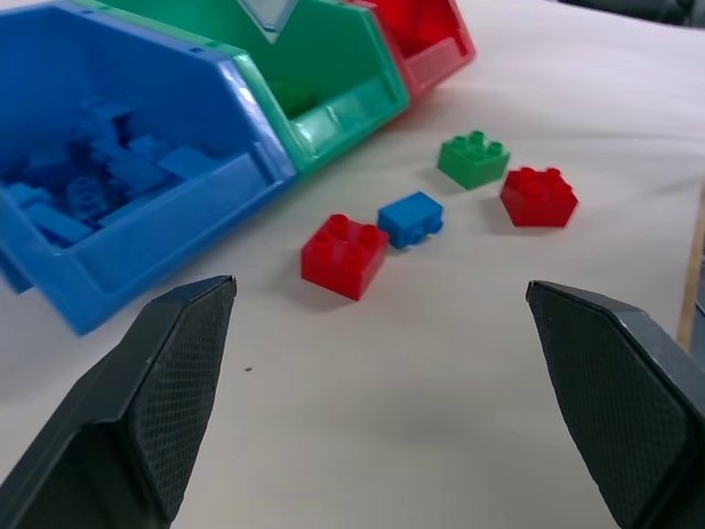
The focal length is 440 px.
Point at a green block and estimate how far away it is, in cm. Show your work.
Position in the image: (474, 160)
Endpoints: (457, 181), (487, 140)
Size in pixels = √((487 - 457)² + (181 - 140)²) = 51 px
Physical size ≈ 3.4 cm
Depth = focal length · physical size / size in pixels = 440 · 3.4 / 51 = 29.3 cm
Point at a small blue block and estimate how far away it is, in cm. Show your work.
Position in the image: (410, 219)
Endpoints: (402, 199), (421, 239)
Size in pixels = √((421 - 402)² + (239 - 199)²) = 44 px
Physical size ≈ 2.4 cm
Depth = focal length · physical size / size in pixels = 440 · 2.4 / 44 = 24.0 cm
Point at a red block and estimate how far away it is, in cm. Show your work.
Position in the image: (344, 256)
Endpoints: (328, 289), (356, 223)
Size in pixels = √((356 - 328)² + (289 - 223)²) = 72 px
Physical size ≈ 3.5 cm
Depth = focal length · physical size / size in pixels = 440 · 3.5 / 72 = 21.4 cm
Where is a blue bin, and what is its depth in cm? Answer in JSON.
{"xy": [140, 149], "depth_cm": 24.7}
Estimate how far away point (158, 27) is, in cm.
22.3
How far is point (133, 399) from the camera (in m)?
0.058
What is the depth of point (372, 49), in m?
0.294
